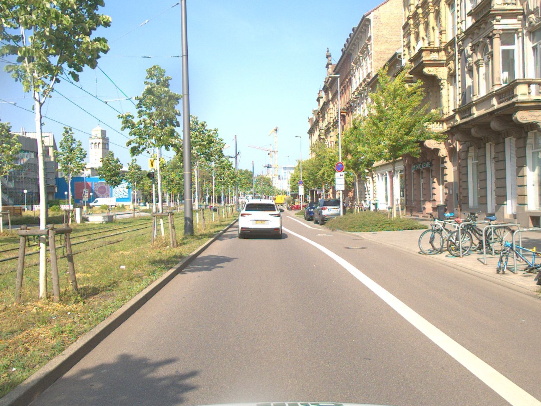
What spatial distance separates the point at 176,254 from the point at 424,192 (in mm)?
26464

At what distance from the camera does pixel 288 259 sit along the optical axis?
47.0 feet

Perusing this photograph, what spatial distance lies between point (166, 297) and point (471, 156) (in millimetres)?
24625

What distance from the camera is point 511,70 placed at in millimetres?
24926

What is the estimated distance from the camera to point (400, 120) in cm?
2609

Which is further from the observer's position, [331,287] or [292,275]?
[292,275]

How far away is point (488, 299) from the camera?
28.1ft

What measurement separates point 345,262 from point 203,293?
5.41 meters

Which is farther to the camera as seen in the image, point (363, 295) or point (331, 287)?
point (331, 287)

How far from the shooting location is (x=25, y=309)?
7.44 m

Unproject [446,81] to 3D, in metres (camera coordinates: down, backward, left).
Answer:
(-6.98, -32.75, -10.54)

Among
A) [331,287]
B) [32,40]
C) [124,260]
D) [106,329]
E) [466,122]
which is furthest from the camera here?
[466,122]

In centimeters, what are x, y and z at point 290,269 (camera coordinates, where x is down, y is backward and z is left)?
(142, -1220, -44)

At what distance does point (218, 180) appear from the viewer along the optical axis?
46.7 meters

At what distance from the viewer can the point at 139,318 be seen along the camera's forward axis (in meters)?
7.23

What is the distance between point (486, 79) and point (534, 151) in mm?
3969

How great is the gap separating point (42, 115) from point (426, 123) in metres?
22.3

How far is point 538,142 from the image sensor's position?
74.6ft

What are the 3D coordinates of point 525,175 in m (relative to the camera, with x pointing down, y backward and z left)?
(-1.10, -22.99, -10.75)

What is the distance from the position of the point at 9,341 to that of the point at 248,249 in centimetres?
1190

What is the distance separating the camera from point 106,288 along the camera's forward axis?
30.8ft

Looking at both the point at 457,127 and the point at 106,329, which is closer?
the point at 106,329

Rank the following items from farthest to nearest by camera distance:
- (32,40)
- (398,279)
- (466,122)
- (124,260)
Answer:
(466,122) → (124,260) → (398,279) → (32,40)
